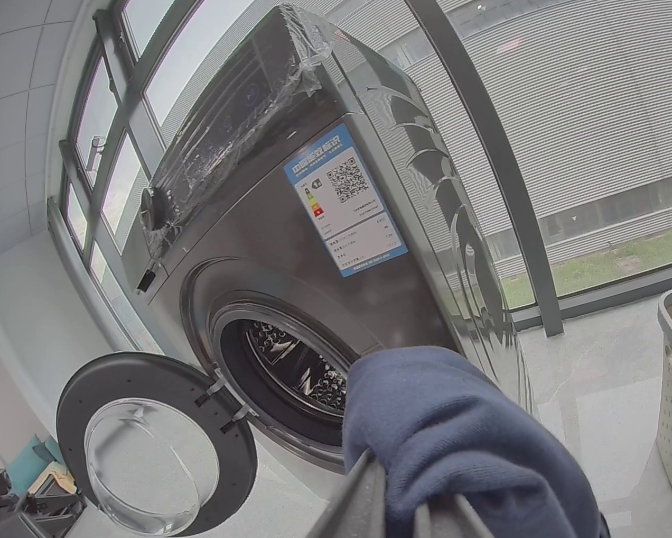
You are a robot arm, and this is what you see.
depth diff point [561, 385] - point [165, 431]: 12.4 cm
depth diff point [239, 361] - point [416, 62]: -24.6 cm
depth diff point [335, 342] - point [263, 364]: -25.7 cm
